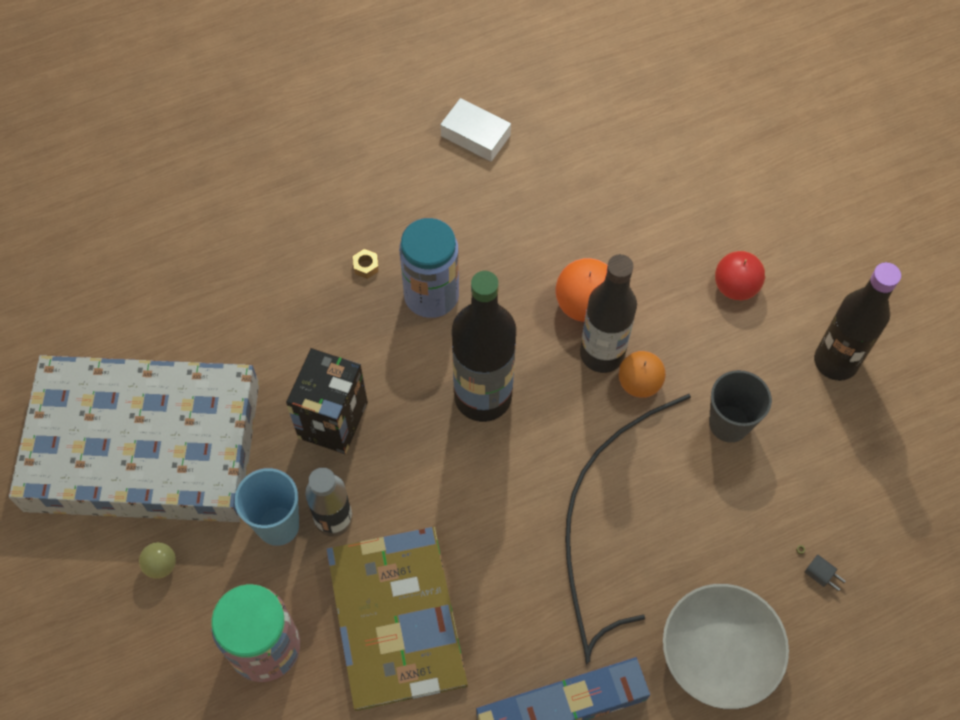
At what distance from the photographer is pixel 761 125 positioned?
1853mm

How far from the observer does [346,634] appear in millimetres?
1517

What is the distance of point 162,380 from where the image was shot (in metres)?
1.614

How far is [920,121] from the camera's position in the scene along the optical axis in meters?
1.857

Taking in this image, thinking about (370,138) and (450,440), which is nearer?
(450,440)

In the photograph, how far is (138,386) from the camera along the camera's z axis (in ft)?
5.282

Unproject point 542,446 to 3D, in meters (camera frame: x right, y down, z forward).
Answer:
(0.080, 0.110, 1.638)

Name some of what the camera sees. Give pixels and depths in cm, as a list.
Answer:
- bottle [857,325]: 155.1 cm

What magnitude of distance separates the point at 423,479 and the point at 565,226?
0.417 metres

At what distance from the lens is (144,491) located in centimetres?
155.0

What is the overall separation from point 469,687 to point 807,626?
411mm

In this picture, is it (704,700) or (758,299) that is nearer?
(704,700)

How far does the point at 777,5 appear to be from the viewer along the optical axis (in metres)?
1.948

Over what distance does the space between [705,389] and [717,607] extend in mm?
291

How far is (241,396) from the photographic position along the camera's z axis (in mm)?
1605

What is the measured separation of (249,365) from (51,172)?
45.6 centimetres

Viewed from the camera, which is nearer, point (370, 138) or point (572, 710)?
point (572, 710)

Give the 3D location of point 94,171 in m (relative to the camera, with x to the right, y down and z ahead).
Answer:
(-0.544, -0.266, 1.814)
